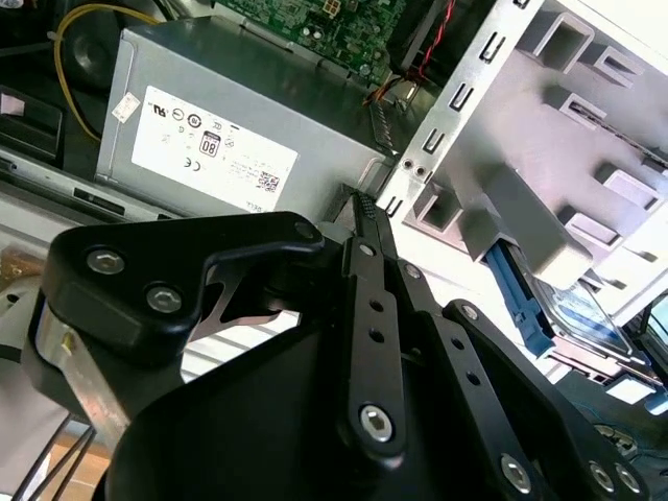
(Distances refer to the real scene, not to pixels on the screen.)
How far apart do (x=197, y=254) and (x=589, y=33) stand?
30.9 cm

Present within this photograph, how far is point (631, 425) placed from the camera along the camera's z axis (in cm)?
178.7

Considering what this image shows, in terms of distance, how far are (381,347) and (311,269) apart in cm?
3.6

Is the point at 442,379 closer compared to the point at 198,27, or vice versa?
the point at 442,379

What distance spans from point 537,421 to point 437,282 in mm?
358

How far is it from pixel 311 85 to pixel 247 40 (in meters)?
0.068

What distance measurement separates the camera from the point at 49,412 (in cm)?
40.3

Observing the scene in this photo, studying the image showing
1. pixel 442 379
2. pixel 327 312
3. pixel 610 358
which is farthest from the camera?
pixel 610 358

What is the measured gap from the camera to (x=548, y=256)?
0.251 metres

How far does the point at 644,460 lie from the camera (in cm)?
191.3

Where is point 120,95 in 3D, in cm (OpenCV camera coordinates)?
(-10.2, -7.3, 19.6)

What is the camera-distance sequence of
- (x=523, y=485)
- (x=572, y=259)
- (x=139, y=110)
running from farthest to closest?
(x=572, y=259) → (x=139, y=110) → (x=523, y=485)

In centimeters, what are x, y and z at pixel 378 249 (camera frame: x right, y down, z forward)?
(1.4, 0.1, 12.6)

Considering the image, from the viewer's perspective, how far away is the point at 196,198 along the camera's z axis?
8.78 inches

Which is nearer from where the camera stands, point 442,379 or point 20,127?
point 442,379

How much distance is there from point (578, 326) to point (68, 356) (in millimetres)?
315

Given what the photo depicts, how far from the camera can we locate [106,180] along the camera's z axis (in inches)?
8.60

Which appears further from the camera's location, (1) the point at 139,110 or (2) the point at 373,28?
(2) the point at 373,28

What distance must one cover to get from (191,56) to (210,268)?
0.147m

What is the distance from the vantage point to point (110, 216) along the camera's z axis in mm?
220

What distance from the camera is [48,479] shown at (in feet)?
1.362

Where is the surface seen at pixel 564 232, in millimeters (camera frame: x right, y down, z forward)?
(146, -10, 259)

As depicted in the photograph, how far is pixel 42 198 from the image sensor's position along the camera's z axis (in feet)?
0.707
